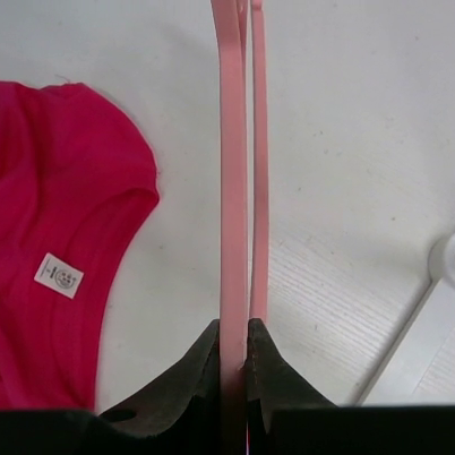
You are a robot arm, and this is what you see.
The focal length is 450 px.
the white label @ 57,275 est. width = 2.1 centimeters.
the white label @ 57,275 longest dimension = 3.4 centimeters.
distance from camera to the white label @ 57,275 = 35.7 centimeters.
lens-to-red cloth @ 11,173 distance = 34.7 centimeters.
